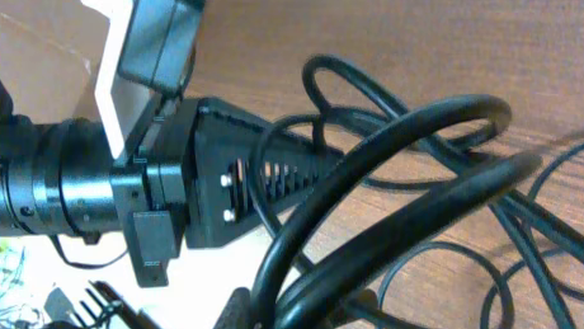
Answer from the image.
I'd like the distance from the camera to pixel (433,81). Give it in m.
0.409 m
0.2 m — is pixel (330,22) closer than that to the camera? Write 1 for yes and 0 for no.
0
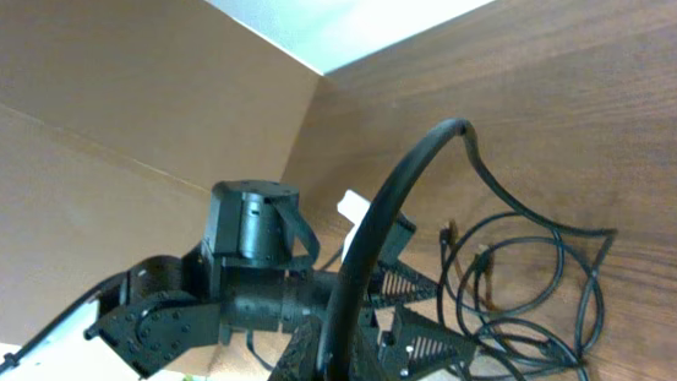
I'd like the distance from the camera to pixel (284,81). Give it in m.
1.020 m
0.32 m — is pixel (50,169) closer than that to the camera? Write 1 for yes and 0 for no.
0
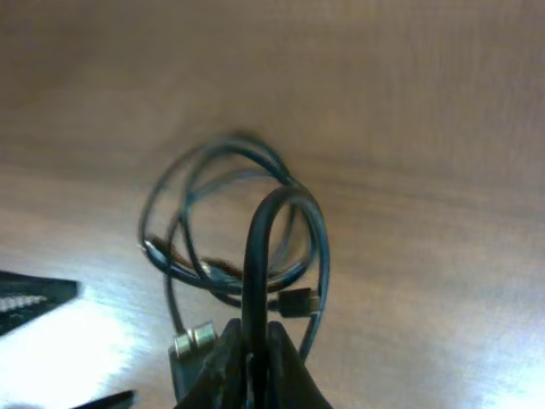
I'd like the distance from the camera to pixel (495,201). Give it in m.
0.309 m
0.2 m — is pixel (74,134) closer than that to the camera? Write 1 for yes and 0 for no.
0
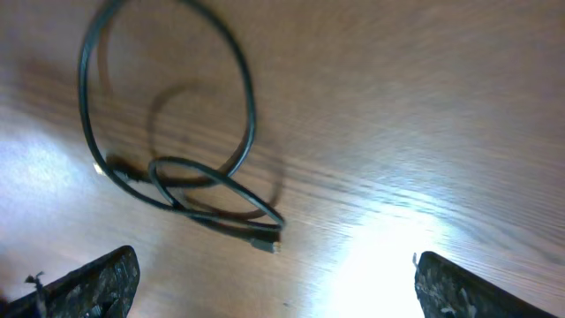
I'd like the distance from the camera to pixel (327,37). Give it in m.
0.176 m
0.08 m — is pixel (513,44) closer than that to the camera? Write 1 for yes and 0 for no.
0
